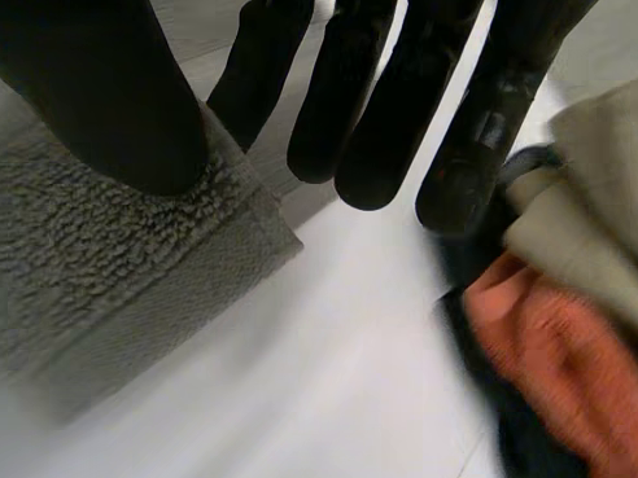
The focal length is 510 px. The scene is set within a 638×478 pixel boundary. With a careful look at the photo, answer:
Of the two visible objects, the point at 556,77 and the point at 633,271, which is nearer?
the point at 633,271

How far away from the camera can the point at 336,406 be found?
245 millimetres

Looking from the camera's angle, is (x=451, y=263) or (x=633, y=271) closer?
(x=633, y=271)

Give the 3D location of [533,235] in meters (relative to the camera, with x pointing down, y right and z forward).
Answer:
(-0.002, 0.103, 0.251)

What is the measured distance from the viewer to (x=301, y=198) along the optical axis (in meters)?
0.277

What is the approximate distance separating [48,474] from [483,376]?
0.748 feet

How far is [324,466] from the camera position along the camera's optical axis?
229mm

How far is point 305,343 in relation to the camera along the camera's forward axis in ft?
0.806

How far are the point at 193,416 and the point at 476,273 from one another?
182mm

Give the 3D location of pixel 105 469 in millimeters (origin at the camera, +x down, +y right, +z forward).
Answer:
(80, -74, 175)

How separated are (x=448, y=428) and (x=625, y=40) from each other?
1.584 feet

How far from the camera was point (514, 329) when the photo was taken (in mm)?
256

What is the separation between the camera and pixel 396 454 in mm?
256

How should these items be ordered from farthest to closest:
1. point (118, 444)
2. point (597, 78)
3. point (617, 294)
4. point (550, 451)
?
point (597, 78)
point (550, 451)
point (617, 294)
point (118, 444)

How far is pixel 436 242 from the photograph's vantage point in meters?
0.336

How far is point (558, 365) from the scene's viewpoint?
242 mm

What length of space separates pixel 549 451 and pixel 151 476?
7.95 inches

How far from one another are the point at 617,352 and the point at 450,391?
3.75 inches

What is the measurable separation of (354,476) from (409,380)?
0.063 m

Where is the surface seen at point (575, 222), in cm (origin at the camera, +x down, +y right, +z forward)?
(-0.8, 11.9, 24.3)

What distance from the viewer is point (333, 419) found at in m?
0.241

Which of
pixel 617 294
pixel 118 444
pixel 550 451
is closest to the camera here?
pixel 118 444

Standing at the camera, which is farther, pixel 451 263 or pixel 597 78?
pixel 597 78
